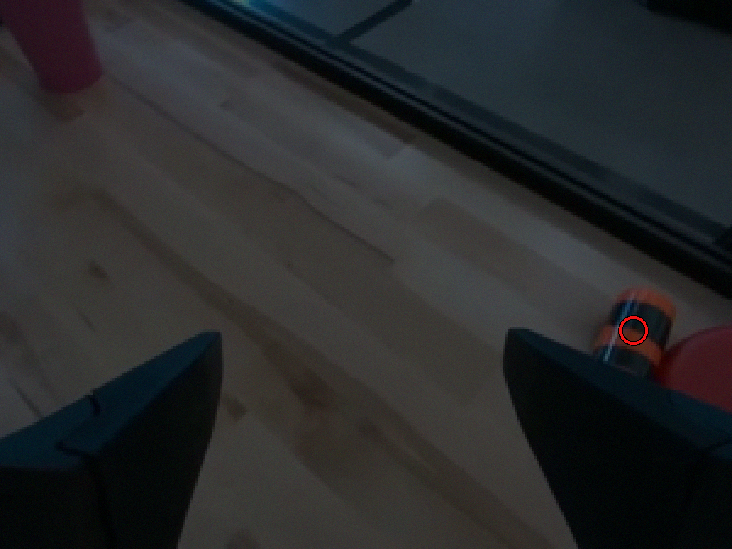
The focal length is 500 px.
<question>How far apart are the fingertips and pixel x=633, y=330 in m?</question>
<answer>Around 0.247 m to pixel x=633, y=330.</answer>
